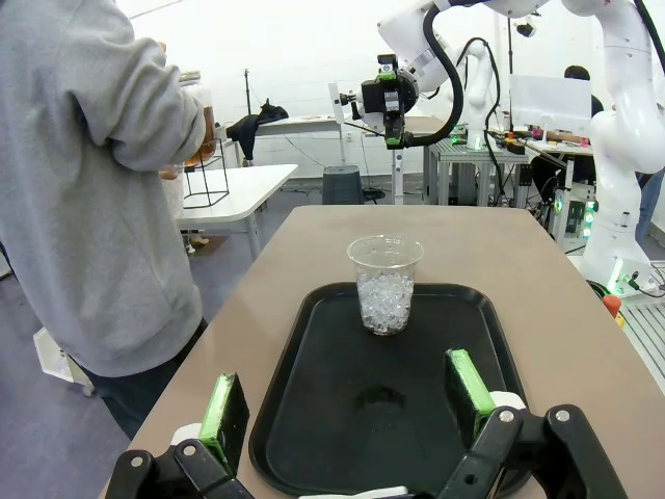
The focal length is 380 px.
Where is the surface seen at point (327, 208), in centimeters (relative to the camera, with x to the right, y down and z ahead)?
(-1.4, -11.6, 91.2)

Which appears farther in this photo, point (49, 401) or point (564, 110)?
point (564, 110)

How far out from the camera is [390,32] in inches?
25.22

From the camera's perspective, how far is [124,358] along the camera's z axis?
0.466m

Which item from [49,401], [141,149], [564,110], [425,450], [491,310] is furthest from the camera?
[564,110]

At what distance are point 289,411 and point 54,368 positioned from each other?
5.774ft

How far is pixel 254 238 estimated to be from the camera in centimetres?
113.9

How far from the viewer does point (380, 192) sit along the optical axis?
12.184 feet

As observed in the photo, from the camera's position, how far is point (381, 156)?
3723 millimetres

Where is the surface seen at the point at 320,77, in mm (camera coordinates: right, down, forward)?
(-134, -1843, 3591)

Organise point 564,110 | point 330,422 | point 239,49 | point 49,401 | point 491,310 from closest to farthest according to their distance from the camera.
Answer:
point 330,422 → point 491,310 → point 49,401 → point 564,110 → point 239,49

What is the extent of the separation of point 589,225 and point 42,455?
3.558m

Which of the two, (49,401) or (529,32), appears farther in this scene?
(529,32)

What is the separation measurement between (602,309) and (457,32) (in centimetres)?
376.1

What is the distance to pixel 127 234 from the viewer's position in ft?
1.459

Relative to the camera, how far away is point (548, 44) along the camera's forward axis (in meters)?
3.055

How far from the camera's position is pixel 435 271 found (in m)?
0.608

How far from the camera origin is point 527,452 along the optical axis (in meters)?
0.091

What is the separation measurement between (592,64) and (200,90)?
4.108 m

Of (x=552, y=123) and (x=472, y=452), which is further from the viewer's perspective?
(x=552, y=123)

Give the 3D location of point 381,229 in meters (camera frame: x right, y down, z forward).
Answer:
(0.101, -0.056, 0.778)

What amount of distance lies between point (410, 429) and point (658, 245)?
3453 millimetres

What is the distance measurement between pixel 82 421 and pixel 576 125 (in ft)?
10.025
